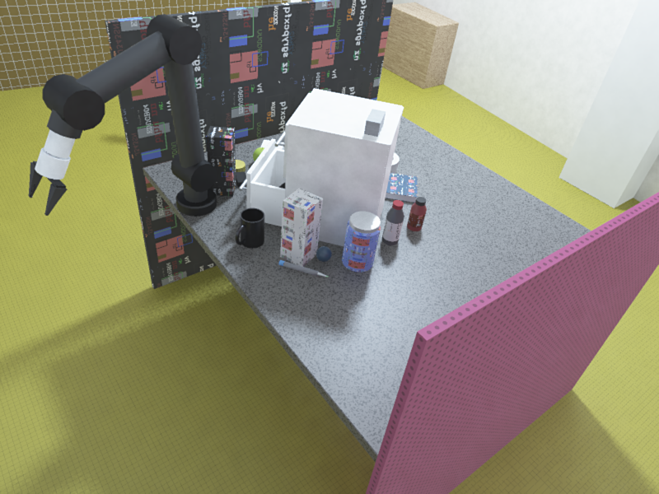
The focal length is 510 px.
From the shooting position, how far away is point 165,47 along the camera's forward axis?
117.1 cm

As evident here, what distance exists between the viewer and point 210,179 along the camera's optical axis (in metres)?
1.47

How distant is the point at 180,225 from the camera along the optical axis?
2016 millimetres

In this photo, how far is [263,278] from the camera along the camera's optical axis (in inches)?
52.55

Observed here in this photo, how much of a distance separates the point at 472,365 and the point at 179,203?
96.6 cm

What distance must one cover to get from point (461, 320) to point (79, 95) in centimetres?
88.3

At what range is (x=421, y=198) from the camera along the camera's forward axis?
1.52 m

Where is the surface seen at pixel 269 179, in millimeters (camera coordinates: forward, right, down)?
(1581, -186, -209)

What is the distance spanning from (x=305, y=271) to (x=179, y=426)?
74.5 cm

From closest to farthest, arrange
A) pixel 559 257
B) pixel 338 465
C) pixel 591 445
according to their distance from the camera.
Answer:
pixel 559 257 → pixel 338 465 → pixel 591 445

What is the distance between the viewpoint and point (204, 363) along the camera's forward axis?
73.52 inches

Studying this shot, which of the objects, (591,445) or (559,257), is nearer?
(559,257)

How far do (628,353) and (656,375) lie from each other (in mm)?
123

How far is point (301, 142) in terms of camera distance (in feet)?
4.24

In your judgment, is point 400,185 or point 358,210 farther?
point 400,185

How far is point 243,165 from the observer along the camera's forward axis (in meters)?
1.70

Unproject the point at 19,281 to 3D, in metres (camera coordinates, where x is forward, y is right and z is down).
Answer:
(2.087, -1.276, 0.141)
